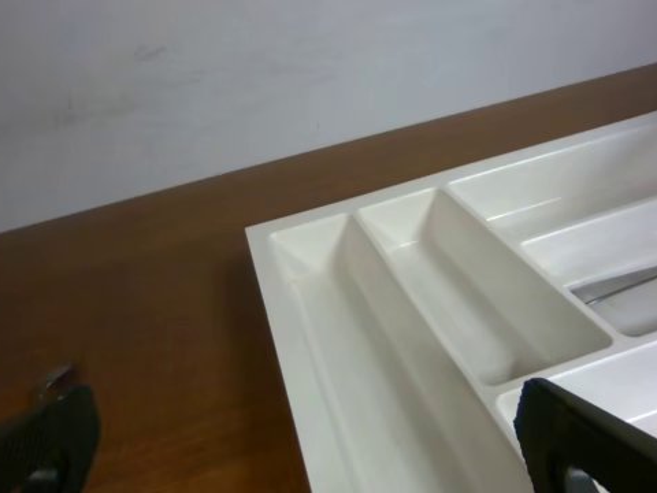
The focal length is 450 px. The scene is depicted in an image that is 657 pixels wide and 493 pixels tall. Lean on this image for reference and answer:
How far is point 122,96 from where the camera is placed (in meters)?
0.526

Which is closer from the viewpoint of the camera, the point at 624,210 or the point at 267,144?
the point at 624,210

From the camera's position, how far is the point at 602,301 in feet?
1.031

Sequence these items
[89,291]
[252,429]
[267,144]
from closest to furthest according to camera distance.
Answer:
[252,429] < [89,291] < [267,144]

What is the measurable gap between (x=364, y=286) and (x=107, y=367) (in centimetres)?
21.2

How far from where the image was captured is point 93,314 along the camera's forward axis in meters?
0.393

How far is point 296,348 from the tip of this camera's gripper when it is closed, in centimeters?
17.2

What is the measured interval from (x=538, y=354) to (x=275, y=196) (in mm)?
335

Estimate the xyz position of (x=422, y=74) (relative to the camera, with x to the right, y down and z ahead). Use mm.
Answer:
(128, -235, 612)

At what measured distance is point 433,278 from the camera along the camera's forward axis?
36.6 cm

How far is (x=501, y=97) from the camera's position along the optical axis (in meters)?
0.660

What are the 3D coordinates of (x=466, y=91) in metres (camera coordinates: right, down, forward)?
(0.195, -0.221, 0.639)

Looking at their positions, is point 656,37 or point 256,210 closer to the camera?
point 256,210

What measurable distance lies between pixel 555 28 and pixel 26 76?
0.683 metres

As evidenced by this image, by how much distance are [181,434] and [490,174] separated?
1.062 feet

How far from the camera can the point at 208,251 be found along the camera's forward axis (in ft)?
1.475

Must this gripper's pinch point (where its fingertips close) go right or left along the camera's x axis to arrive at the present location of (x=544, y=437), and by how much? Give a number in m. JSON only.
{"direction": "right", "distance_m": 0.046}

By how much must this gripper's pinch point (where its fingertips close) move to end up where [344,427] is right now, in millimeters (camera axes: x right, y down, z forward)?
(14, 76, 173)

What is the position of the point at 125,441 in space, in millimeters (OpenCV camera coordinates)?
(-132, 126, 280)

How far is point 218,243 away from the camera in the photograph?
1.507 ft

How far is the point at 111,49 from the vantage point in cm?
50.0

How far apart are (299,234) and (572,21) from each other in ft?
1.774

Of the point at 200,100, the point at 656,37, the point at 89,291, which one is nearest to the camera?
the point at 89,291

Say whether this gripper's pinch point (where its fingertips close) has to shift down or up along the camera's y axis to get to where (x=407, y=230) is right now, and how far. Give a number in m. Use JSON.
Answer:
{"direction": "up", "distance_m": 0.048}

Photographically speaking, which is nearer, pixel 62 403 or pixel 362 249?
pixel 62 403

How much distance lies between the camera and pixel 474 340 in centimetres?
30.8

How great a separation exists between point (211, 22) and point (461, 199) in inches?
14.34
